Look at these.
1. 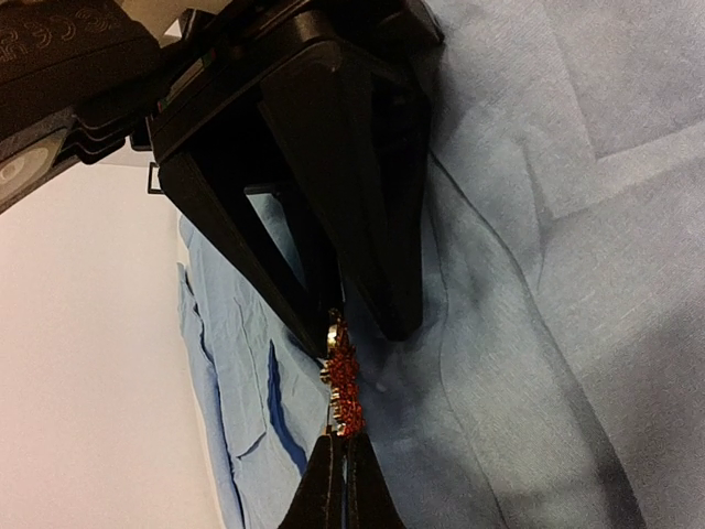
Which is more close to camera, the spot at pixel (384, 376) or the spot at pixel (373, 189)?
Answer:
The spot at pixel (373, 189) is nearer.
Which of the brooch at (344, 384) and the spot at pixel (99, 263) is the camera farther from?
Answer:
The spot at pixel (99, 263) lies farther out.
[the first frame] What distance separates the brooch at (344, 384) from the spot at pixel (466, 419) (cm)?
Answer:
Looks like 3.8 cm.
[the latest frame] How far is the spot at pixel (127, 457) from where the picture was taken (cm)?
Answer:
Depth: 47.8 cm.
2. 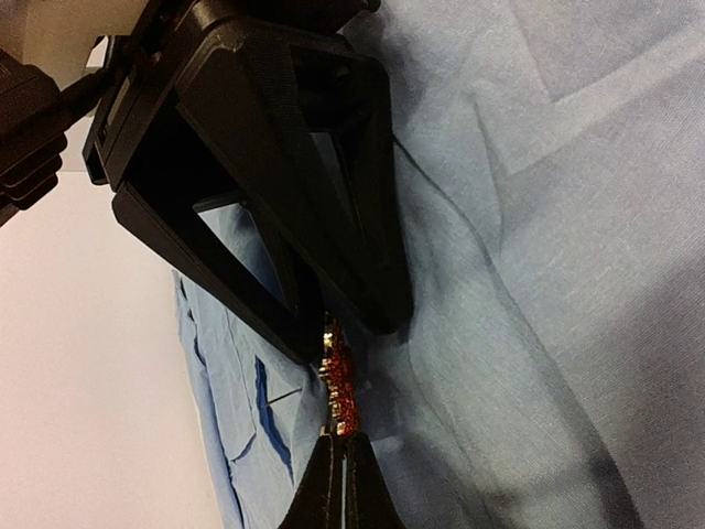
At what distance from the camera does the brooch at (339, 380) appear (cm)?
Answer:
Estimated at 10.1 cm.
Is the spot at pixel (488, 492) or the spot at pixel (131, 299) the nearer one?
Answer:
The spot at pixel (488, 492), I think.
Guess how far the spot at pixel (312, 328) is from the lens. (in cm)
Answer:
That's 11.9 cm.
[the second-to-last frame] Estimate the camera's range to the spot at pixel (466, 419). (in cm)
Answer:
Somewhere near 9.8 cm.
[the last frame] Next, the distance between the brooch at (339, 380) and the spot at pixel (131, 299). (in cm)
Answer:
roughly 69.4 cm
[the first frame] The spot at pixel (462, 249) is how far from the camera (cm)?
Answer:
I'd estimate 10.3 cm.
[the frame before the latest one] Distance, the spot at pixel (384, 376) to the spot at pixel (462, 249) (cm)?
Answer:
About 5.6 cm apart.
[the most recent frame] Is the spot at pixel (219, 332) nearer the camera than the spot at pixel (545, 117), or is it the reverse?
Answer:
The spot at pixel (545, 117), it seems.
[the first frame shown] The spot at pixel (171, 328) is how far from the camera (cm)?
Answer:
Depth: 65.2 cm.
